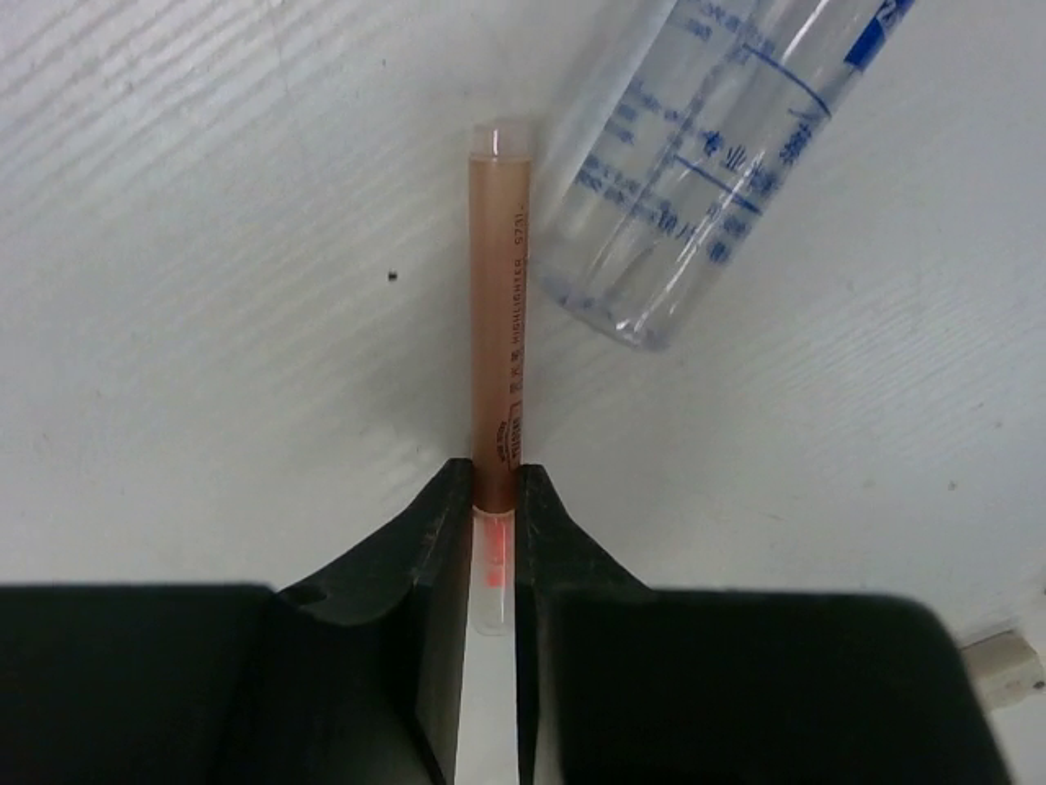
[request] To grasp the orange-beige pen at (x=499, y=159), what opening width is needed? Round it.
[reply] About 1cm across.
